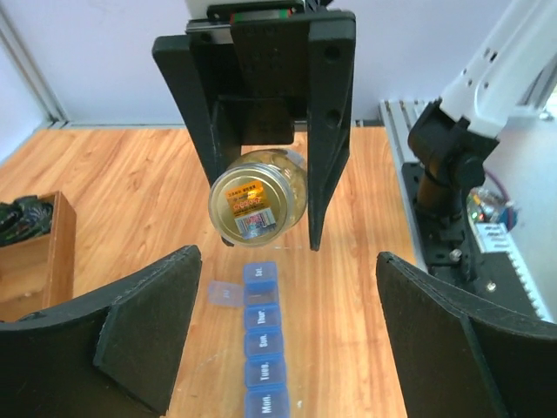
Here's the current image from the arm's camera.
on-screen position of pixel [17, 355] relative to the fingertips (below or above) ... Below.
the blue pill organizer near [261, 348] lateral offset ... Left by 2.2 centimeters.
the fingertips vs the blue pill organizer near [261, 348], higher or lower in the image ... Higher.
